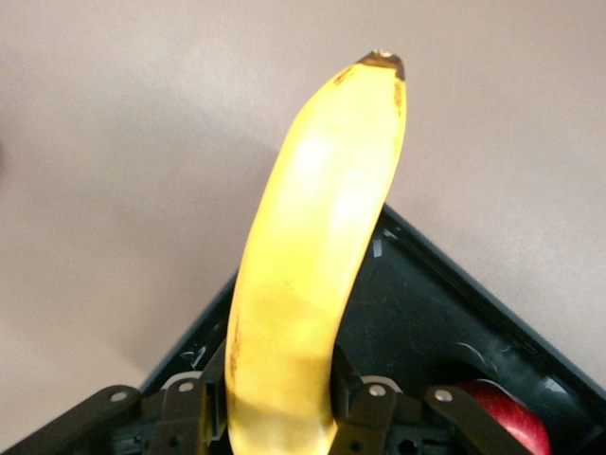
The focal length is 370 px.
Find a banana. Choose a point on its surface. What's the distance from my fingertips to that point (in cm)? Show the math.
Where the fingertips would meet: at (283, 370), depth ≈ 16.4 cm
Banana: at (331, 177), depth ≈ 10.1 cm
Ahead = object depth - fingertip depth = 10.1 - 16.4 = -6.3 cm
Right of the fingertips ≈ 1.7 cm
Down from the fingertips ≈ -7.7 cm
Total distance = √(ahead² + right² + down²) = √((-6.3)² + 1.7² + (-7.7)²) = 10.1 cm
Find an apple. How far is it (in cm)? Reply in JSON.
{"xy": [506, 409], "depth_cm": 26.6}
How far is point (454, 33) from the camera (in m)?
0.293
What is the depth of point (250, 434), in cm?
12.0
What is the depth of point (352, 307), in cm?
32.4
